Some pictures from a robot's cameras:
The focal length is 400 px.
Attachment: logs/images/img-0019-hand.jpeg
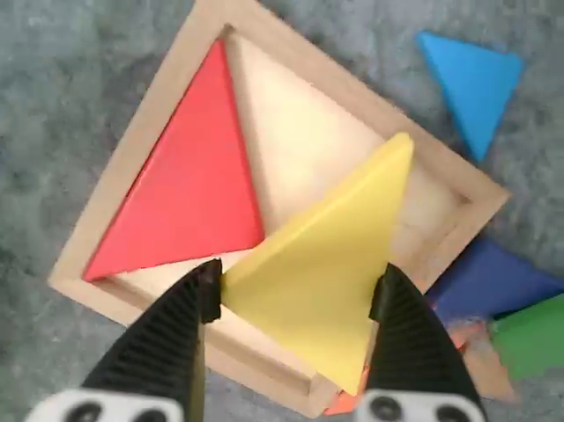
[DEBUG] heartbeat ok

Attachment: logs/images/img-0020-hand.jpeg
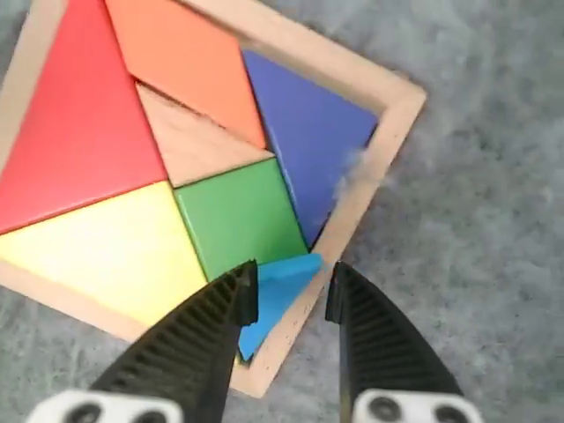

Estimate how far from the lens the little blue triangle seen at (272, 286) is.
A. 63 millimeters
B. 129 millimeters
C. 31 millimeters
B
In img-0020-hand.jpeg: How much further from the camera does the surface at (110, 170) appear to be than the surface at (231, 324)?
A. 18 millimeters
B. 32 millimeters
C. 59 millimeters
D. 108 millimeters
B
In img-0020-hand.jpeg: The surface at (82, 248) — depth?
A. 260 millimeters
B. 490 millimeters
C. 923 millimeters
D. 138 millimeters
D
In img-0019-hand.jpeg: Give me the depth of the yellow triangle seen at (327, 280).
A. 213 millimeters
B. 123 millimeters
B
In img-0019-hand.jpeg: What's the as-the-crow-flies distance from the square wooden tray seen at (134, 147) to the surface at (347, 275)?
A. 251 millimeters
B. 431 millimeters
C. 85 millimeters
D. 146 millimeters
C
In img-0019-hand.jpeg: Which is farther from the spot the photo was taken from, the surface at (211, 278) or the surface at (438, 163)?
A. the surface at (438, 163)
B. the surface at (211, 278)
A
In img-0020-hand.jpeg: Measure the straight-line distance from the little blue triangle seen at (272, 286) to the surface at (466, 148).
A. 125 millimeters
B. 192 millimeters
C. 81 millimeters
C
